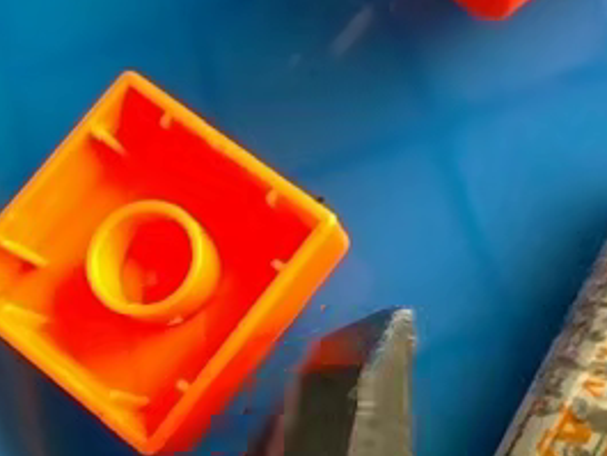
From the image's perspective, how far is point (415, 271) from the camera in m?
0.108

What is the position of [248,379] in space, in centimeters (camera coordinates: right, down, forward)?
(-0.6, 1.8, 10.8)

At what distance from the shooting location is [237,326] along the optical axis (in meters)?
0.098

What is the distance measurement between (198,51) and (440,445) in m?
0.059

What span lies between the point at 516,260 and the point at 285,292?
0.030m

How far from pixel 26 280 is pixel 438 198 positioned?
0.047 metres

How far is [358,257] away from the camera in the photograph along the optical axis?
110mm

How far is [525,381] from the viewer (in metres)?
0.102

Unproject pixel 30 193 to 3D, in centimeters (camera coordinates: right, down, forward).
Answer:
(-2.8, -0.4, 10.2)

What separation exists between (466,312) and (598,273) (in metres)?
0.017

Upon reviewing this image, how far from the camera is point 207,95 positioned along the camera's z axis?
12.0 centimetres

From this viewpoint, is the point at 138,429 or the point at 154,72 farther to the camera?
the point at 154,72

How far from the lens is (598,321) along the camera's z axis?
0.091 meters

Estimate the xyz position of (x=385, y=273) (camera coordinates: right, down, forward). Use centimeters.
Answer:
(1.0, 0.5, 10.8)

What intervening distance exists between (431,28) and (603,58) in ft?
0.073

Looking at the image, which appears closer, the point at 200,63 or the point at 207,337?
the point at 207,337

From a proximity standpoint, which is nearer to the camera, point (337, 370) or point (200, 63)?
point (337, 370)

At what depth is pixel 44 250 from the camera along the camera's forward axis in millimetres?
105

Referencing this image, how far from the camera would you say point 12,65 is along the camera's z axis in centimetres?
12.7

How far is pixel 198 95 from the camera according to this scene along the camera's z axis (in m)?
0.120
